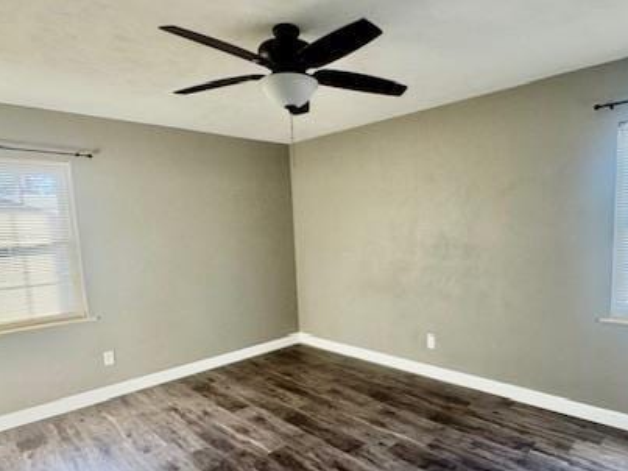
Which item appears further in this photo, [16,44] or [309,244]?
[309,244]

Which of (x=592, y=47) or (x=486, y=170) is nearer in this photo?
(x=592, y=47)

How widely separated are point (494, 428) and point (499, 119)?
2386 mm

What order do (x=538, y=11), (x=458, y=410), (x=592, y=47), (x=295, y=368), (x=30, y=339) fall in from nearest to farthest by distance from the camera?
(x=538, y=11), (x=592, y=47), (x=458, y=410), (x=30, y=339), (x=295, y=368)

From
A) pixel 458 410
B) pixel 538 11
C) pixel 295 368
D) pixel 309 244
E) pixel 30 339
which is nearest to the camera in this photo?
pixel 538 11

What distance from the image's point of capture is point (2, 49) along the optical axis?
99.5 inches

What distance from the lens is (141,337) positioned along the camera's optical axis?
3.96 m

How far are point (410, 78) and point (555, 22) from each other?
1.00m

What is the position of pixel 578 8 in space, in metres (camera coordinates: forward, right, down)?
(1.90, 1.32, -1.11)

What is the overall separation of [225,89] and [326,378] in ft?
8.73

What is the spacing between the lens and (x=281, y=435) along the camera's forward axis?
109 inches

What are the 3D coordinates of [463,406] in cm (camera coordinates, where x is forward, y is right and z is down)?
(296, 123, 140)

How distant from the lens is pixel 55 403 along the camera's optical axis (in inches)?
138

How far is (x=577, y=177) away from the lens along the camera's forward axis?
8.71 feet

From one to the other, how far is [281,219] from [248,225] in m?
0.46

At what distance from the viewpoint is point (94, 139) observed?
12.5 ft

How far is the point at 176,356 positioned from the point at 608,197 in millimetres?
4061

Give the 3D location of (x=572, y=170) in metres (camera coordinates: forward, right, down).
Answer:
(2.68, 1.89, -0.46)

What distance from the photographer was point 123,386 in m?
3.82

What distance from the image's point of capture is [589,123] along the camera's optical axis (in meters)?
2.60

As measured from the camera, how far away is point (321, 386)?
3627 millimetres

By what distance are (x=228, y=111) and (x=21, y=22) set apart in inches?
61.5

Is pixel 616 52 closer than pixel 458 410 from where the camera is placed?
Yes
